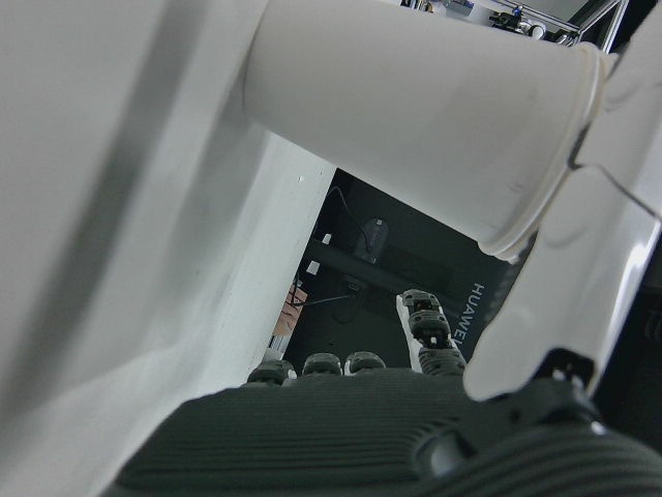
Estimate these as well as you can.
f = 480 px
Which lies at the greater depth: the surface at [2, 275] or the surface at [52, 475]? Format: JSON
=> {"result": "surface at [52, 475]"}
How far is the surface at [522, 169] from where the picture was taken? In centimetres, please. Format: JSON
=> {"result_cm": 13.3}
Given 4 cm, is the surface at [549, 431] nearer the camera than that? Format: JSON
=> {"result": false}
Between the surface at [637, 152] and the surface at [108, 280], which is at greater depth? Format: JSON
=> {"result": "surface at [108, 280]"}
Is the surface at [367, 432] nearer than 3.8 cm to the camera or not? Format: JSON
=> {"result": false}
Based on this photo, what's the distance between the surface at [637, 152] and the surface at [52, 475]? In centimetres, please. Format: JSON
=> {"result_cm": 17.2}
